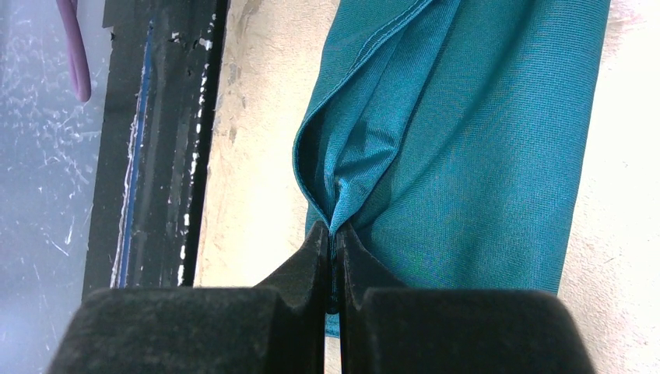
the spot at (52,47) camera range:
31.0 centimeters
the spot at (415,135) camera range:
13.3 centimeters
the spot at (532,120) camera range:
10.8 centimeters
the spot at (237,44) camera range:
19.7 centimeters
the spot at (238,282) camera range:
19.0 centimeters
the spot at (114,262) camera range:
24.5 centimeters
